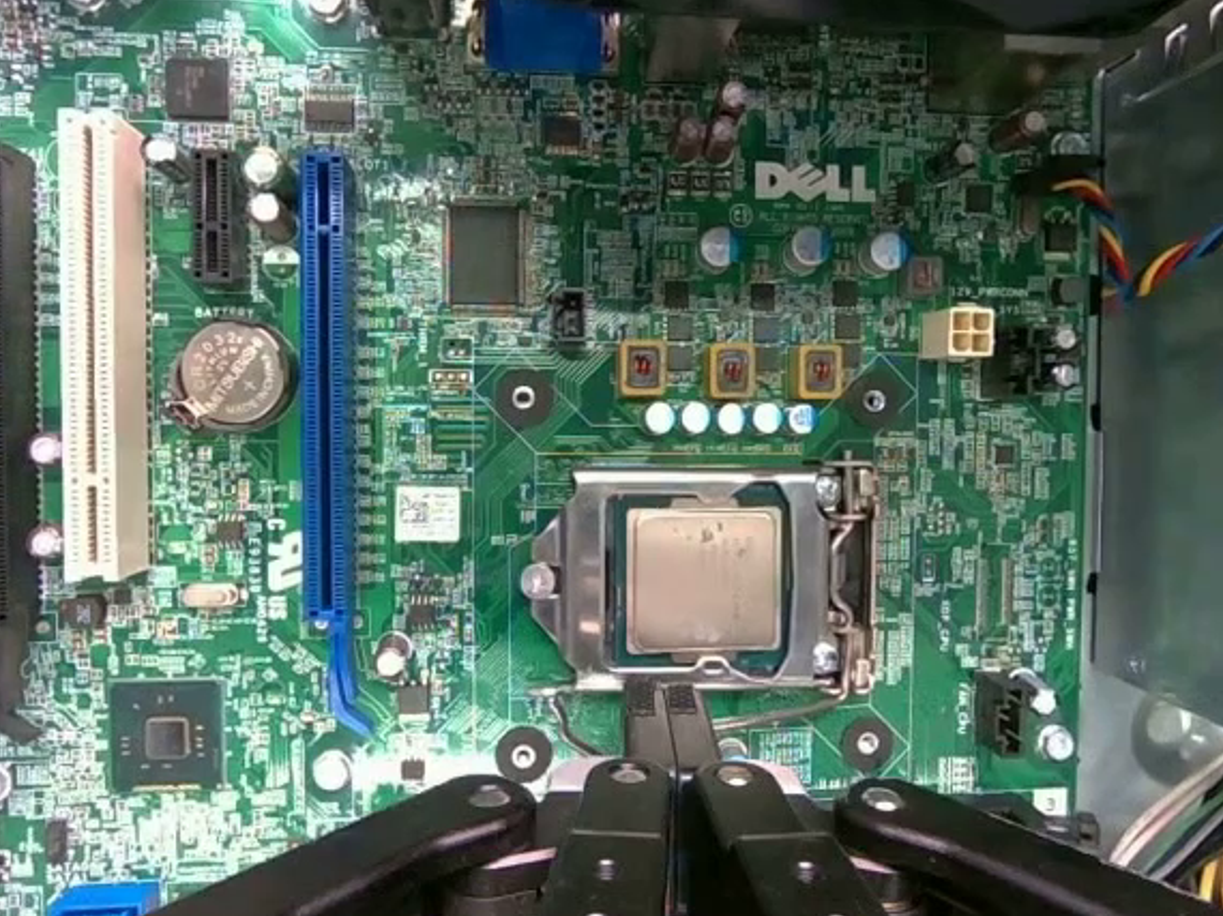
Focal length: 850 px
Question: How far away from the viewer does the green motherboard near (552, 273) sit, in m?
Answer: 0.177

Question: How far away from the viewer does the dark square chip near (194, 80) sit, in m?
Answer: 0.168

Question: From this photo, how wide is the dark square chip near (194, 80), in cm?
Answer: 1.2

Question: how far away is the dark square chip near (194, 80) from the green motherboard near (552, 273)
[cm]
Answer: 8.0

